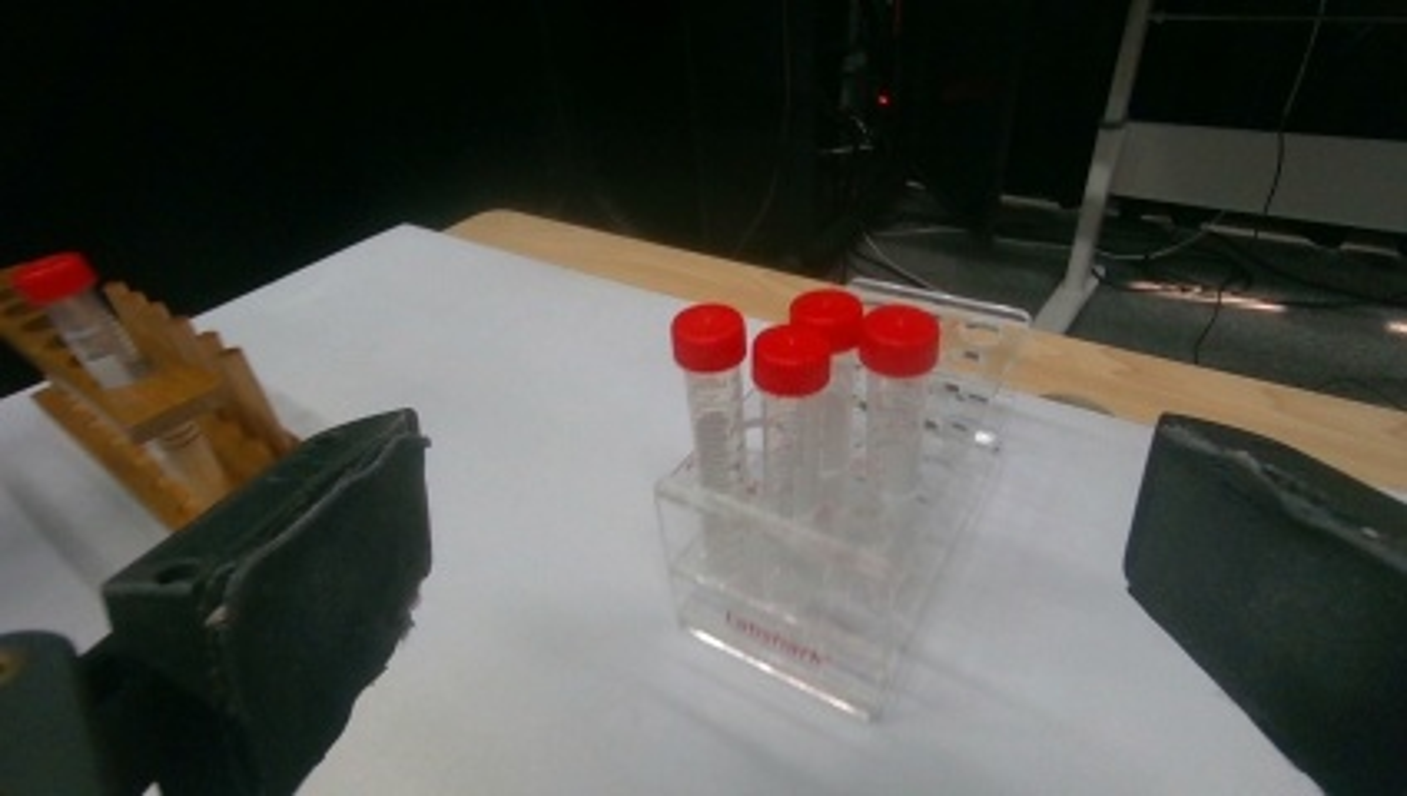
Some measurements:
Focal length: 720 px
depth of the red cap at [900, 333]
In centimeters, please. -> 18.9 cm
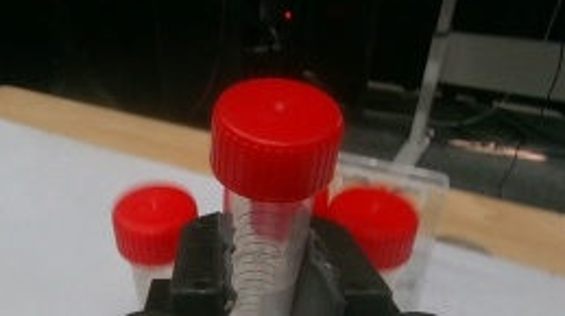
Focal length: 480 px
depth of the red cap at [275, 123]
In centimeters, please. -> 6.0 cm
